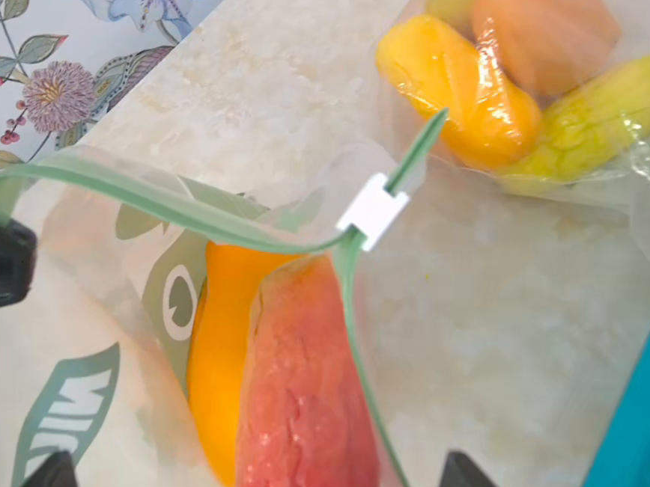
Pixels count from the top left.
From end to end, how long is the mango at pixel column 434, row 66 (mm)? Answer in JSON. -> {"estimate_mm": 110}
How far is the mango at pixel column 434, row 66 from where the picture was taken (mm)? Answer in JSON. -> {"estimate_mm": 294}
